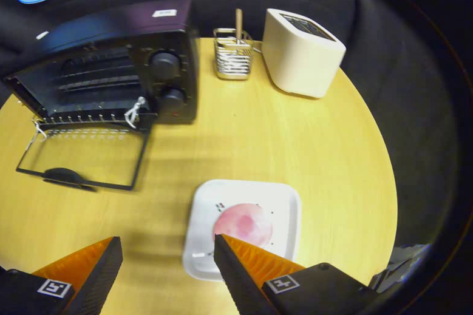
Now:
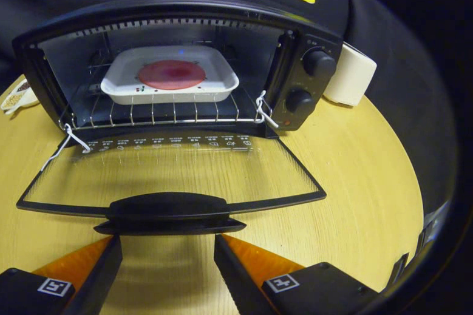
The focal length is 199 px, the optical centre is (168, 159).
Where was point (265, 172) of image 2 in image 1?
[145, 155]
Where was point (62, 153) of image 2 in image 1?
[37, 137]
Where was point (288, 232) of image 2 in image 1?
[143, 204]
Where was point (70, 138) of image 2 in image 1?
[38, 129]
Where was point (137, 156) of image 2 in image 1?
[74, 138]
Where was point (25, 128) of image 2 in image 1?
[26, 116]
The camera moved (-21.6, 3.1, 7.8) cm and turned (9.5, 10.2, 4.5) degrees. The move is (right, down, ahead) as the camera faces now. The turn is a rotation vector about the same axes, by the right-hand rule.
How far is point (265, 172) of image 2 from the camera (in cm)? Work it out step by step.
Match in image 1: (145, 155)
Lens distortion: too large to triangulate
Depth ≈ 23.1 cm
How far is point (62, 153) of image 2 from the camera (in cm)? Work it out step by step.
Match in image 1: (37, 137)
Lens distortion: too large to triangulate
Depth ≈ 26.3 cm
